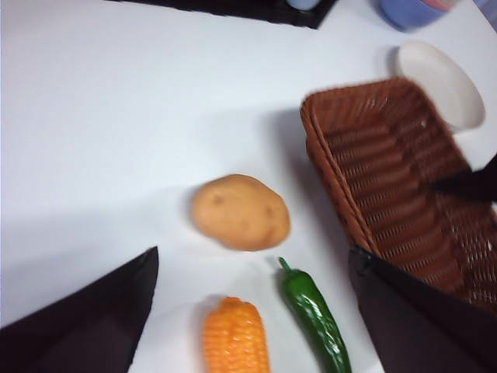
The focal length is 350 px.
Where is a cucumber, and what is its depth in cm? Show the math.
Location: (314, 315)
Opposite edges: (300, 324), (328, 307)
Span in pixels = sqrt((328 - 300)^2 + (324 - 307)^2) = 33 px
Physical span: about 2.9 cm
Distance from the camera = focal length * physical span / span in pixels = 350 * 2.9 / 33 = 30.8 cm
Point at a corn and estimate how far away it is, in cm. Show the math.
Location: (234, 342)
Opposite edges: (202, 334), (265, 334)
Span in pixels = 265 - 202 = 63 px
Physical span: about 4.7 cm
Distance from the camera = focal length * physical span / span in pixels = 350 * 4.7 / 63 = 26.1 cm
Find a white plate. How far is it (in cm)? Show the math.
Location: (439, 81)
Opposite edges: (397, 46), (481, 122)
Span in pixels = sqrt((481 - 397)^2 + (122 - 46)^2) = 113 px
Physical span: about 19.6 cm
Distance from the camera = focal length * physical span / span in pixels = 350 * 19.6 / 113 = 60.7 cm
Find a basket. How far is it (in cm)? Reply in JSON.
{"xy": [388, 172], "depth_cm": 43.8}
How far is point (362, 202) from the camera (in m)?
0.407
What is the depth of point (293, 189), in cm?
40.5
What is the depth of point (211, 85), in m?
0.428
